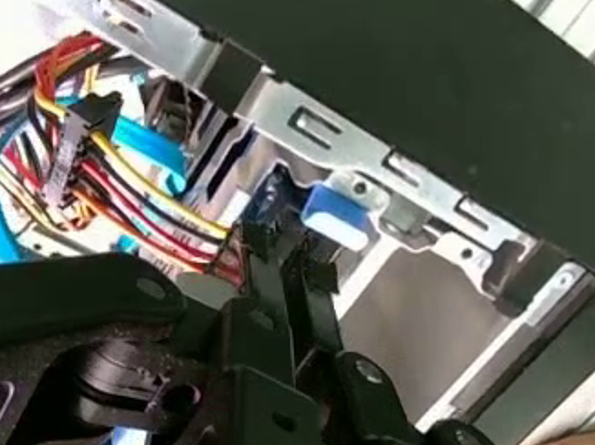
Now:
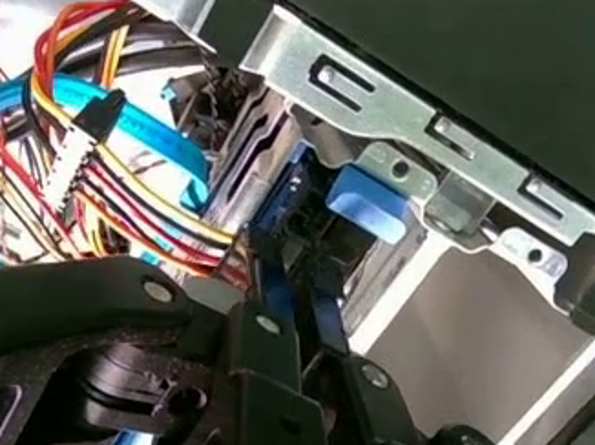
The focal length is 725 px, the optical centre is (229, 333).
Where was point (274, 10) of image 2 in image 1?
[262, 70]
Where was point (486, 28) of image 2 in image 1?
[431, 88]
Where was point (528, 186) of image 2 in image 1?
[461, 205]
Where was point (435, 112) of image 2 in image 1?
[390, 149]
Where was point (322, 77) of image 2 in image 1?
[299, 123]
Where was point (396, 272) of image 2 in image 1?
[357, 265]
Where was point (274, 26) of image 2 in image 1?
[261, 82]
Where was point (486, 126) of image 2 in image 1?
[429, 162]
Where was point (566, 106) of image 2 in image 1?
[492, 147]
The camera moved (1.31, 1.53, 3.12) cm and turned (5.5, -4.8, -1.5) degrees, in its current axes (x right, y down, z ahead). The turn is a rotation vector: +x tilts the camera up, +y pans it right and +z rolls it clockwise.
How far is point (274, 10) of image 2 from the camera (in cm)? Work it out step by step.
In image 1: (262, 70)
Lens distortion: small
With the camera's turn undone = (262, 70) rotated by (-5.5, 4.8, 1.5) degrees = (327, 146)
Parallax in y = 146 - 10 = 136 px
Pixels from centre = 146 - 333 = -187 px
Depth = (focal length × move down - pixels from centre × move ahead) / parallax = (725 × 1.53 - (-187) × 3.12) / 136 = (1109.25 - (-583.44)) / 136 = 1692.69 / 136 = 12.4 cm
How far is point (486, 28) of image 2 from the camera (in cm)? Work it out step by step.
In image 1: (431, 88)
Lens distortion: small
With the camera's turn undone = (431, 88) rotated by (-5.5, 4.8, 1.5) degrees = (497, 164)
Parallax in y = 164 - 28 = 136 px
Pixels from centre = 164 - 333 = -169 px
Depth = (focal length × move down - pixels from centre × move ahead) / parallax = (725 × 1.53 - (-169) × 3.12) / 136 = (1109.25 - (-527.28)) / 136 = 1636.53 / 136 = 12.0 cm
